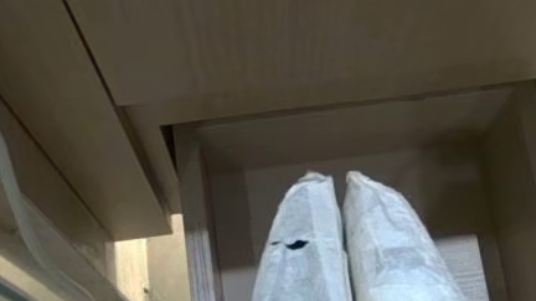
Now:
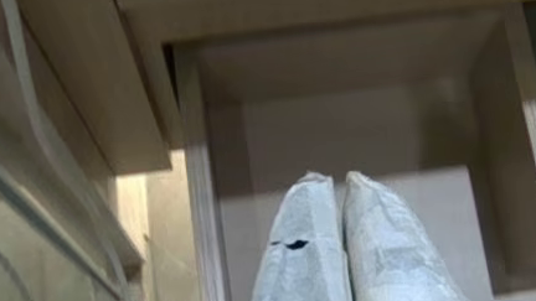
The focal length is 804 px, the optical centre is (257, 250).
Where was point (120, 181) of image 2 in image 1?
[119, 245]
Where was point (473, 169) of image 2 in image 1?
[483, 238]
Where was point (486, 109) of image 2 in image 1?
[496, 176]
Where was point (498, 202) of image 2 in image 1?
[509, 274]
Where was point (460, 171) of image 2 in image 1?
[470, 241]
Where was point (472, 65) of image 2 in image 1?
[482, 131]
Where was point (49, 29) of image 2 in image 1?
[42, 123]
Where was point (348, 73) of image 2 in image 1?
[354, 142]
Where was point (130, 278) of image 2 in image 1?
out of view
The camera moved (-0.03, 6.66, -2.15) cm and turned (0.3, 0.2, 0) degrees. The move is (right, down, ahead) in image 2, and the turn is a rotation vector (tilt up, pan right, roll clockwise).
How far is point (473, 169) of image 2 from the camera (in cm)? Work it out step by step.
In image 1: (483, 238)
Lens distortion: small
Without the rotation = (483, 238) rotated by (-0.3, -0.2, 0) degrees = (480, 242)
Parallax in y = 242 - 169 = 73 px
Pixels from centre = 242 - 250 = -8 px
Depth = (focal length * move down - pixels from centre * move ahead) / parallax = (804 * 6.66 - (-8) * (-2.15)) / 73 = (5354.64 - 17.2) / 73 = 5337.44 / 73 = 73.1 cm
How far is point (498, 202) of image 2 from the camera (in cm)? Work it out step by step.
In image 1: (509, 274)
Lens distortion: small
Without the rotation = (509, 274) rotated by (-0.3, -0.2, 0) degrees = (506, 278)
Parallax in y = 278 - 202 = 76 px
Pixels from centre = 278 - 250 = 28 px
Depth = (focal length * move down - pixels from centre * move ahead) / parallax = (804 * 6.66 - 28 * (-2.15)) / 76 = (5354.64 - (-60.2)) / 76 = 5414.84 / 76 = 71.2 cm
